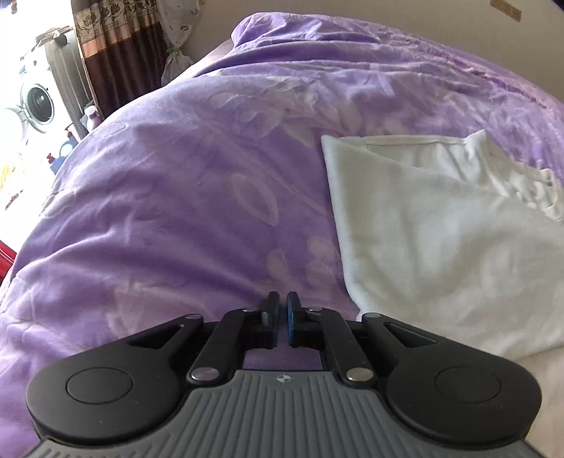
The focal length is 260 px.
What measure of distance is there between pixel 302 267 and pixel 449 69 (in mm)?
592

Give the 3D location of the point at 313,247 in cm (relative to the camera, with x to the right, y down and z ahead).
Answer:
(2.1, 0.8, 18.1)

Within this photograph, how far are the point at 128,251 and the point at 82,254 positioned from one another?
1.48 inches

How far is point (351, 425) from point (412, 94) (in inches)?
14.55

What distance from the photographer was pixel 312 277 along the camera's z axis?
169mm

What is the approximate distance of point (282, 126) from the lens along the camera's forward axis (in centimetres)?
21.9

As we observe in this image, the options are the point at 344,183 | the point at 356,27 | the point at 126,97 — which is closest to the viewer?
the point at 344,183

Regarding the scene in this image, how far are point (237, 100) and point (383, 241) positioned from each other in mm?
179

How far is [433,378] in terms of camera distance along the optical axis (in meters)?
0.052

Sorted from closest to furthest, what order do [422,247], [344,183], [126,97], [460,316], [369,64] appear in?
[460,316] → [422,247] → [344,183] → [369,64] → [126,97]

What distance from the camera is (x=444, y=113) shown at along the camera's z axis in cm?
28.1

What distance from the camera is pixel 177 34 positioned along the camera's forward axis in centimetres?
112.7

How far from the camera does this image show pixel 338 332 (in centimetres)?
8.5

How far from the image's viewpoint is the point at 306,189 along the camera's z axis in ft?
0.664

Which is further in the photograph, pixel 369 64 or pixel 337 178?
pixel 369 64

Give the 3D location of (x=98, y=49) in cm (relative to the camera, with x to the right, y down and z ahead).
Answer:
(-81.0, -81.8, 70.6)

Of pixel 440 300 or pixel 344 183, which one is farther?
pixel 344 183

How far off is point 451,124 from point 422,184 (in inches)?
6.18

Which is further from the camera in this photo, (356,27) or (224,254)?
(356,27)

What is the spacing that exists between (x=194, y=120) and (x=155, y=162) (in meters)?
0.054

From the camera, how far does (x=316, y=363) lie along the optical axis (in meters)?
0.134

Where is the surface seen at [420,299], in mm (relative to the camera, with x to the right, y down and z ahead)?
(91, 42, 152)

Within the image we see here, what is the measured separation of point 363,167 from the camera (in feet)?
0.676
